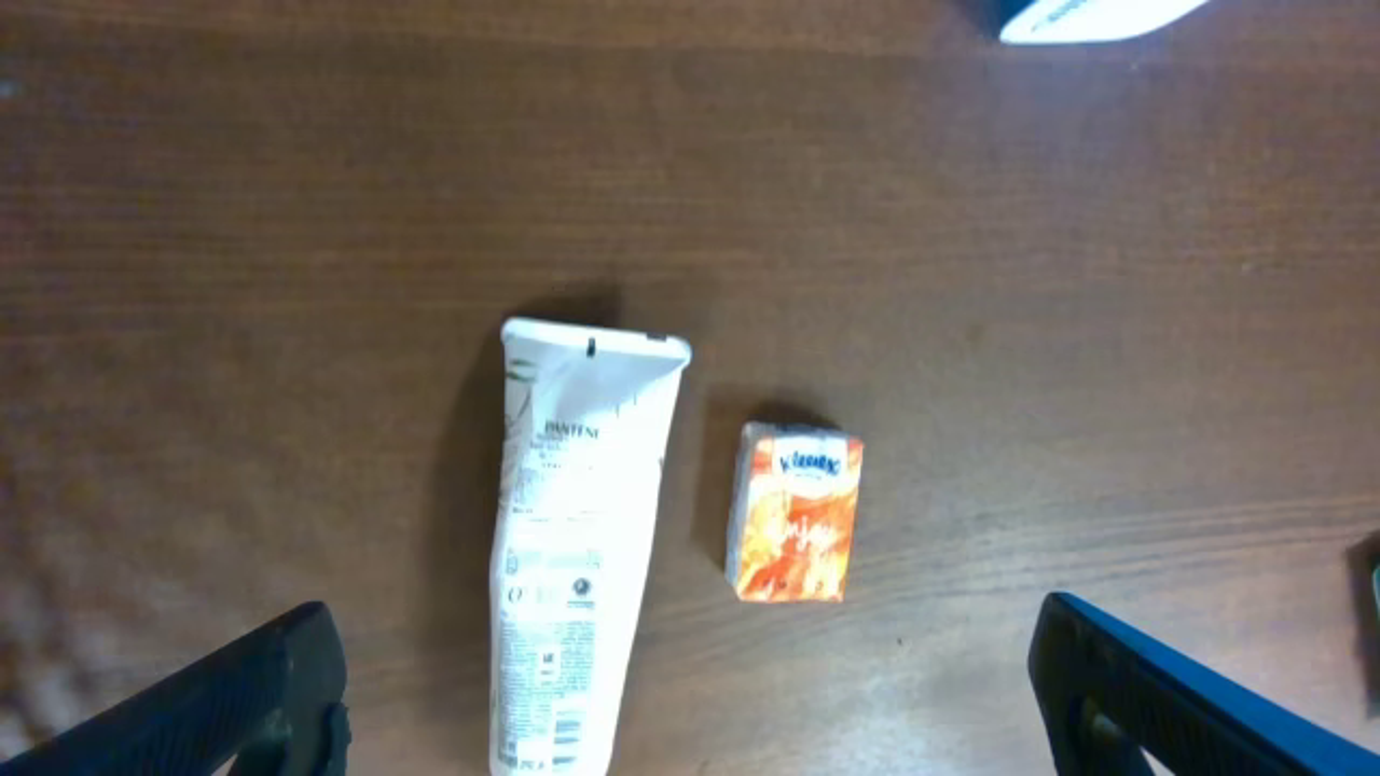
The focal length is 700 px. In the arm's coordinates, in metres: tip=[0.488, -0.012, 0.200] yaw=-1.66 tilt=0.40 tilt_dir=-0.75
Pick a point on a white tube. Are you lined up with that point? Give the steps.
White tube: pixel (591, 376)
Where the gripper would land: (570, 414)
Error right in the picture: about 0.008 m
Error up in the picture: about 0.014 m
Picture right, in the arm's axes = (cos(yaw), sin(yaw)) = (cos(-1.66), sin(-1.66)) = (-0.089, -0.996)
Picture up, in the arm's axes = (-sin(yaw), cos(yaw)) = (0.996, -0.089)
Move = error right * picture right + error up * picture up = 0.008 * (-0.089, -0.996) + 0.014 * (0.996, -0.089) = (0.013, -0.009) m
Goal = tip + move = (0.488, -0.012) + (0.013, -0.009) = (0.501, -0.021) m
Distance to move = sqrt(0.013^2 + (-0.009)^2) = 0.016 m
Lined up (within 0.02 m)? 0.016 < 0.02, so yes
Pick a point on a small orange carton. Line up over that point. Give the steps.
Small orange carton: pixel (798, 460)
Where the gripper would land: (570, 414)
Error right in the picture: about 0.096 m
Error up in the picture: about -0.026 m
Picture right, in the arm's axes = (cos(yaw), sin(yaw)) = (cos(-1.66), sin(-1.66)) = (-0.089, -0.996)
Picture up, in the arm's axes = (-sin(yaw), cos(yaw)) = (0.996, -0.089)
Move = error right * picture right + error up * picture up = 0.096 * (-0.089, -0.996) + (-0.026) * (0.996, -0.089) = (-0.034, -0.093) m
Goal = tip + move = (0.488, -0.012) + (-0.034, -0.093) = (0.454, -0.105) m
Distance to move = sqrt((-0.034)^2 + (-0.093)^2) = 0.099 m
Lined up before moving (within 0.02 m)? 0.099 >= 0.02, so no
